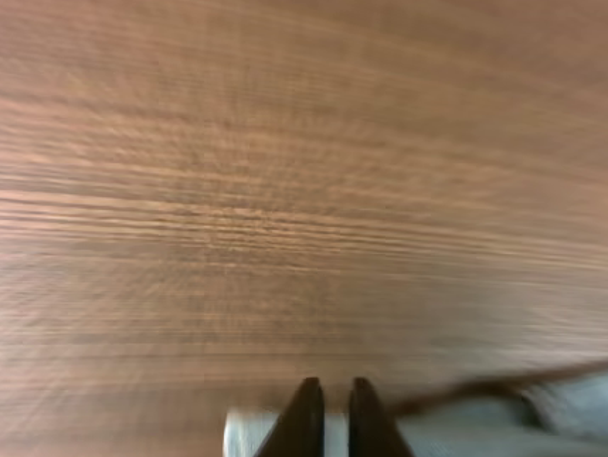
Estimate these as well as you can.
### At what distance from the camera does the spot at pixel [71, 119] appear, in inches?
approximately 5.4 inches

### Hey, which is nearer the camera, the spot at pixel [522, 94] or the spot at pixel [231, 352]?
the spot at pixel [231, 352]

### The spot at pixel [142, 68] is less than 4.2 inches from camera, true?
no

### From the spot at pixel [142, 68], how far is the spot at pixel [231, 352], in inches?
approximately 3.6 inches

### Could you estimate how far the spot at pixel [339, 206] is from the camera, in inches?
approximately 6.0 inches

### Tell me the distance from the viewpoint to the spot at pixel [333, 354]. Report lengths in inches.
approximately 5.5 inches

